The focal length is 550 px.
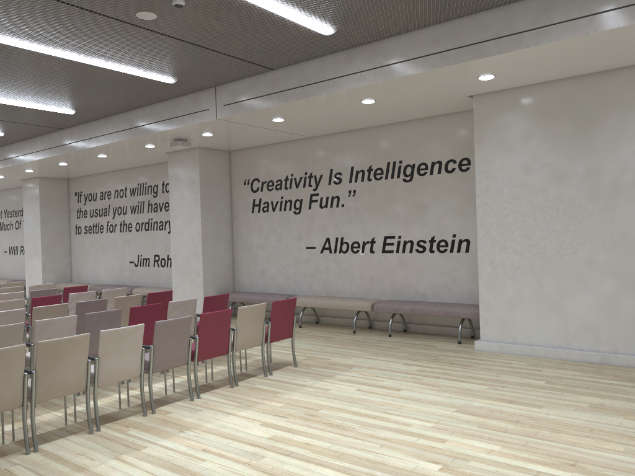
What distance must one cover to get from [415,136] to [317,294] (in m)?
3.44

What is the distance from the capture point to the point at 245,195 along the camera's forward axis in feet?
37.7

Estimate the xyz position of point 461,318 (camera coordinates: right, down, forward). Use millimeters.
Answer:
(2264, 1253, 8637)

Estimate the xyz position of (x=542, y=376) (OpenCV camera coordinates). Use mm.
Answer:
(2521, 1544, 6150)

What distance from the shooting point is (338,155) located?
1001 cm

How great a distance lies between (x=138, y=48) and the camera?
263 inches

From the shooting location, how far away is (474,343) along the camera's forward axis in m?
7.56

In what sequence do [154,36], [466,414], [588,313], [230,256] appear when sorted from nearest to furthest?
[466,414]
[154,36]
[588,313]
[230,256]

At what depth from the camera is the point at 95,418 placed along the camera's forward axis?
4849 mm

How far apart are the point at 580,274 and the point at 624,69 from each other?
2478 millimetres

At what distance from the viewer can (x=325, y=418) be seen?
16.3ft

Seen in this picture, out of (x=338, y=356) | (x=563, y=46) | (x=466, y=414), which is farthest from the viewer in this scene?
(x=338, y=356)

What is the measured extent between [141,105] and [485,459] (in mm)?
7983

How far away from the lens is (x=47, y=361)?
4465 millimetres

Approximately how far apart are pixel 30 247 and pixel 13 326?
11.4m

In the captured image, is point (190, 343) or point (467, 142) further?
point (467, 142)

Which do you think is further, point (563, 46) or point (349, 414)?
point (563, 46)

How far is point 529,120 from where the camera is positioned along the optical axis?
7.10 m

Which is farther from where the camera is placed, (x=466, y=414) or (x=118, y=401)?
(x=118, y=401)

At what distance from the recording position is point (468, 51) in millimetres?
5990

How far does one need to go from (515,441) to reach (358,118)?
5.77 meters

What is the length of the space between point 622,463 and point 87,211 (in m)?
14.5

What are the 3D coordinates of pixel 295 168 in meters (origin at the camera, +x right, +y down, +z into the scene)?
(-0.43, -1.35, 10.64)
